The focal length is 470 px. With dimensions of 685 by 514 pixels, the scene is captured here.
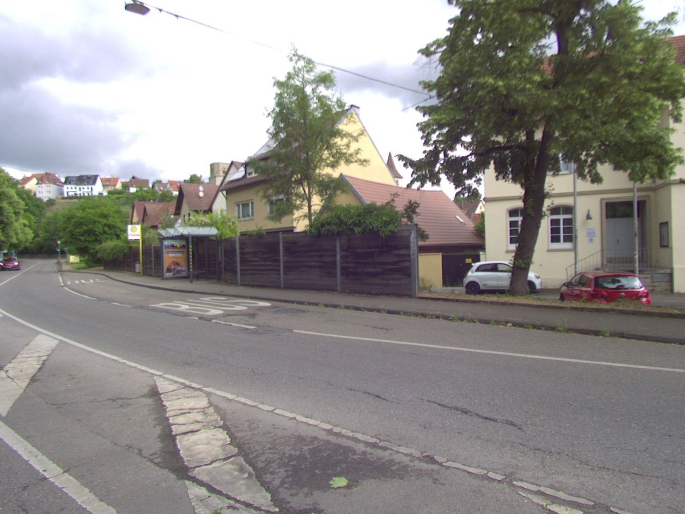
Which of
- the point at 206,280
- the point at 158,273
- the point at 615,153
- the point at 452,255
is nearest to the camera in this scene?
the point at 615,153

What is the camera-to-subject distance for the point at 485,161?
14.7 meters

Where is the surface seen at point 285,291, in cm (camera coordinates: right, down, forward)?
(-211, 121, 1711)

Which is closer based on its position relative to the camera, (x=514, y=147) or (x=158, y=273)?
(x=514, y=147)

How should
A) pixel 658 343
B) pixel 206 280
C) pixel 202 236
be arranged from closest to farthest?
pixel 658 343
pixel 202 236
pixel 206 280

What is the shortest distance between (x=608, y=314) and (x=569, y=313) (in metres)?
0.70

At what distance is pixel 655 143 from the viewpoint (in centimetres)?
1276

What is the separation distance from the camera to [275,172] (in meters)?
17.2

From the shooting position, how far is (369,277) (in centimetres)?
1450

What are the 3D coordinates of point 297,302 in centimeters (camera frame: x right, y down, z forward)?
(-133, 131, 1376)

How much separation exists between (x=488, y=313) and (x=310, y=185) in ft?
29.6

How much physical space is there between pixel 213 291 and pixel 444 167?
968 centimetres

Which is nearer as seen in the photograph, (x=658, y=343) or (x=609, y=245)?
(x=658, y=343)

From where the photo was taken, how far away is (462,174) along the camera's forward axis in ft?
52.8

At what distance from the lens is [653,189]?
874 inches

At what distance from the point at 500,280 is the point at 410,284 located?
10.6 metres

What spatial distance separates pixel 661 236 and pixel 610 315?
1564cm

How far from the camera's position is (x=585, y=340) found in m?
7.65

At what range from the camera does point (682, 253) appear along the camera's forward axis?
19.8 metres

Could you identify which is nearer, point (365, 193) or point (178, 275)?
point (178, 275)

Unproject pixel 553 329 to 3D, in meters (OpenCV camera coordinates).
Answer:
(3.86, 1.30, 8.67)

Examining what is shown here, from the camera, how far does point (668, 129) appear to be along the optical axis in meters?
12.5

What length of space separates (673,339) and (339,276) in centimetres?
957
